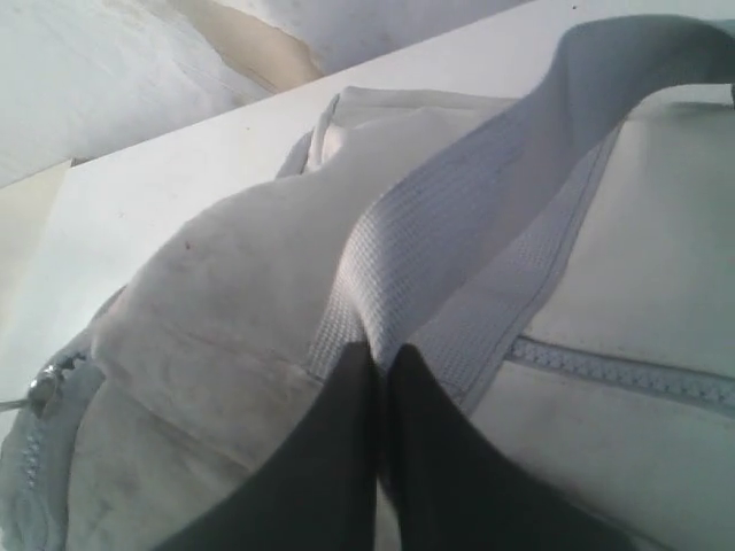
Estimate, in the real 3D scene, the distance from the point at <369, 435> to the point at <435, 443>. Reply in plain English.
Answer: 1.6cm or so.
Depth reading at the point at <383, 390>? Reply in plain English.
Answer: 10.5cm from the camera.
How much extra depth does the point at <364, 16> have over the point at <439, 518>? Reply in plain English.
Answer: Around 37.9cm deeper.
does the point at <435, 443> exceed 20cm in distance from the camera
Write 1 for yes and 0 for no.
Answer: 0
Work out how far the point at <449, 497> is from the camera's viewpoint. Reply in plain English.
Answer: 6.6cm, roughly.
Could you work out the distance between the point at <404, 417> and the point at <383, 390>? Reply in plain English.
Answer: That's roughly 1.7cm.
